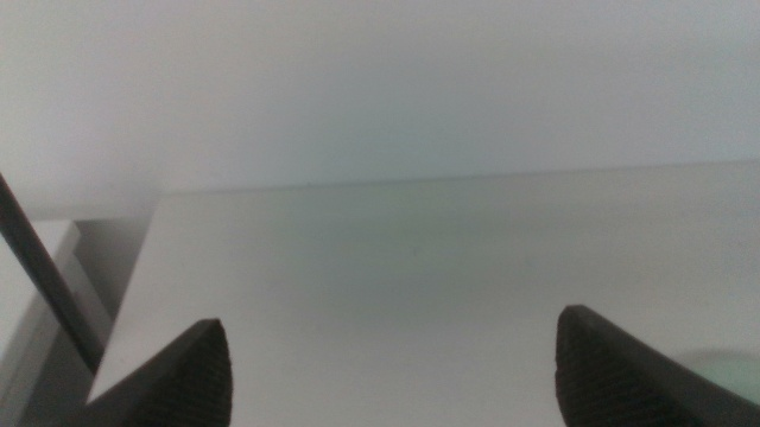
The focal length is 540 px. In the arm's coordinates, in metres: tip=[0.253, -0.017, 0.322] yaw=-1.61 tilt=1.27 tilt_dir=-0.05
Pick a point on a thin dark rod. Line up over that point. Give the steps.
Thin dark rod: pixel (48, 279)
Going straight down, the gripper lands: below the picture
Gap right in the picture ≈ -0.251 m
Gap up in the picture ≈ 0.217 m
Picture right, in the arm's axes = (cos(yaw), sin(yaw)) = (cos(-1.61), sin(-1.61)) = (-0.039, -0.999)
Picture up, in the arm's axes = (-sin(yaw), cos(yaw)) = (0.999, -0.039)
Move = gap right × picture right + gap up × picture up = -0.251 × (-0.039, -0.999) + 0.217 × (0.999, -0.039) = (0.227, 0.242) m
Goal = tip + move = (0.253, -0.017) + (0.227, 0.242) = (0.480, 0.225) m
Length of the move = √(0.227² + 0.242²) = 0.332 m
Lined up before the move (within 0.02 m)? 0.332 ≥ 0.02, so no
